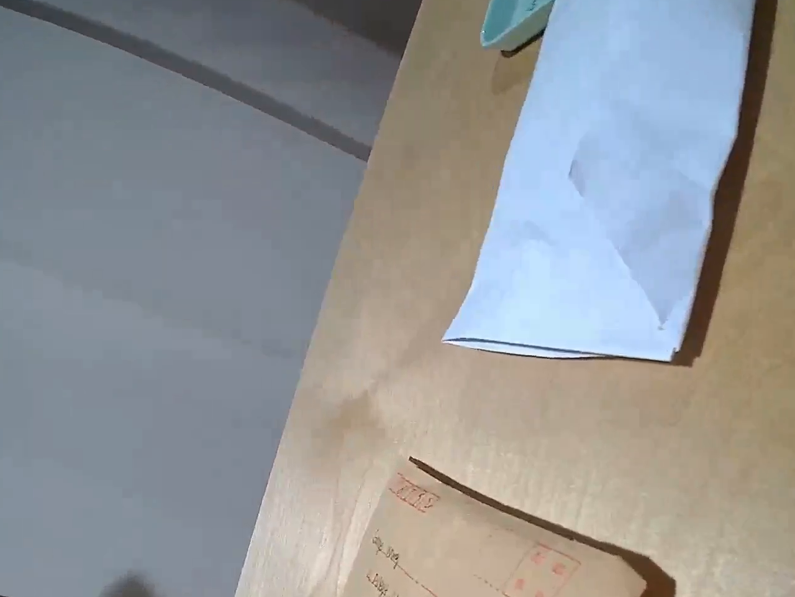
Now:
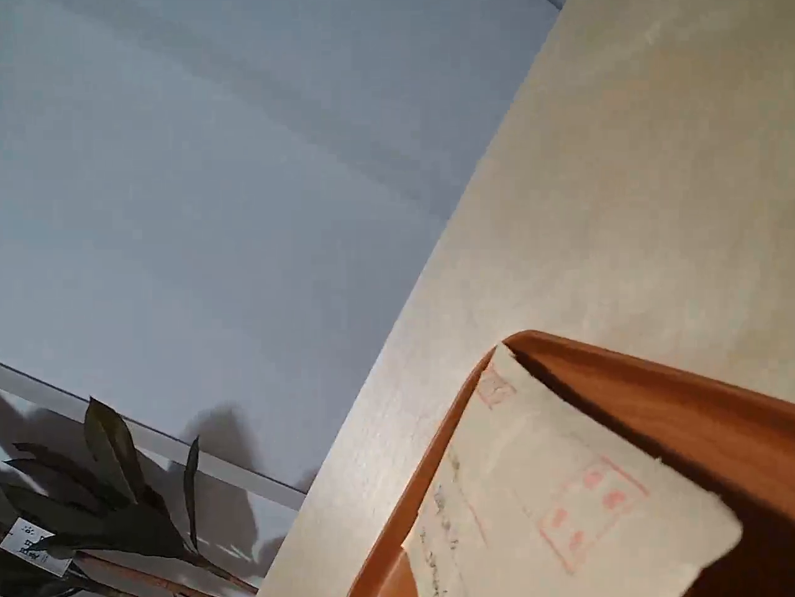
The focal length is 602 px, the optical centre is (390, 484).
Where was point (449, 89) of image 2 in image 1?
[282, 254]
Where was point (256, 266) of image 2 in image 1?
[135, 439]
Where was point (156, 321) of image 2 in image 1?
[48, 508]
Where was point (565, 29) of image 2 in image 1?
[325, 326]
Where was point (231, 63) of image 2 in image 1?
[78, 265]
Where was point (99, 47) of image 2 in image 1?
out of view
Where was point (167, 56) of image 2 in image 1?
[17, 262]
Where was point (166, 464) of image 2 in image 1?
out of view
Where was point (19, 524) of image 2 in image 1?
out of view
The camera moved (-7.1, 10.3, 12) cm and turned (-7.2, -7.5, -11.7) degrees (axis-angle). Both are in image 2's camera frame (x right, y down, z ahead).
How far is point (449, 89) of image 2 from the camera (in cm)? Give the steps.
Same point in image 1: (282, 254)
Lens distortion: too large to triangulate
Estimated depth ≈ 122.9 cm
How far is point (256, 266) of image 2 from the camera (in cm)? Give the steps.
Same point in image 1: (135, 439)
Lens distortion: small
Without the rotation = (135, 439) rotated by (7.2, 7.5, 11.7) degrees = (240, 324)
Parallax in y = 324 − 266 = 58 px
Pixels from centre = 324 − 484 = -160 px
Depth = (focal length × move down − pixels from centre × move ahead) ÷ parallax = (602 × 10.3 − (-160) × 12) ÷ 58 = (6200.6 − (-1920)) ÷ 58 = 8120.6 ÷ 58 = 140.0 cm
